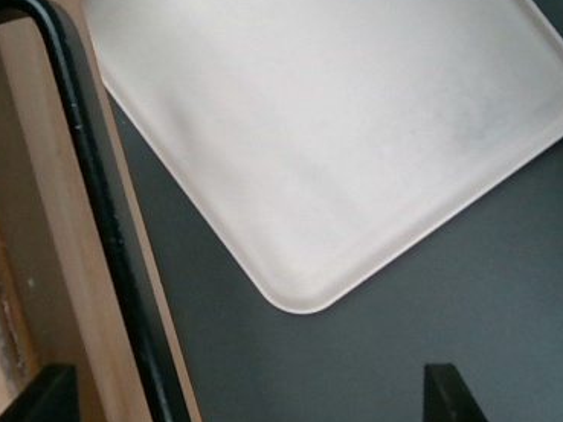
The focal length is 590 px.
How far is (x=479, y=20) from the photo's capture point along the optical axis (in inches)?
15.38

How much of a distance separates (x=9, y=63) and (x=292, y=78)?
0.24 meters

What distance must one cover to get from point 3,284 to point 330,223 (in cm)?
28.6

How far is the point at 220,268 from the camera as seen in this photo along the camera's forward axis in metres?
0.44

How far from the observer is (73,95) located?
16.5 cm

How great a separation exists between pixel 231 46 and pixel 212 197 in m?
0.11

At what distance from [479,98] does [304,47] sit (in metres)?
0.13

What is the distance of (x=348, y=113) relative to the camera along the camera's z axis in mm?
412

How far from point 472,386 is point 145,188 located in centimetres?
27.9

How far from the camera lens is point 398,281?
0.43 meters

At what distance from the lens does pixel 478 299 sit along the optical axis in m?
0.42

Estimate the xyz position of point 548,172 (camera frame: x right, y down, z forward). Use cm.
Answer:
(18.3, -2.6, 40.0)

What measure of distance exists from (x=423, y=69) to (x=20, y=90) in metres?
0.28

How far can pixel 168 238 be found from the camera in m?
0.45

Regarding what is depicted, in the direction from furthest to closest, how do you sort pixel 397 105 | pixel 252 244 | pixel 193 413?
pixel 252 244 > pixel 397 105 > pixel 193 413

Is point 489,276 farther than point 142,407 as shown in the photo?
Yes

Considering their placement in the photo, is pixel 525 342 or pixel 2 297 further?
pixel 525 342

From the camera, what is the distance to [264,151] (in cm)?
42.4

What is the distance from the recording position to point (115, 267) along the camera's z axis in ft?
0.55

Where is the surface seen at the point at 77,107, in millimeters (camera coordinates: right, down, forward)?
(-58, -30, 166)

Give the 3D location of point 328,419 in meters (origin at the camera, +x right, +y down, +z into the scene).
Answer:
(0.035, 0.155, 0.448)

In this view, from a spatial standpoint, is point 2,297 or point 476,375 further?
point 476,375

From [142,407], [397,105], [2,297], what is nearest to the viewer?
[2,297]
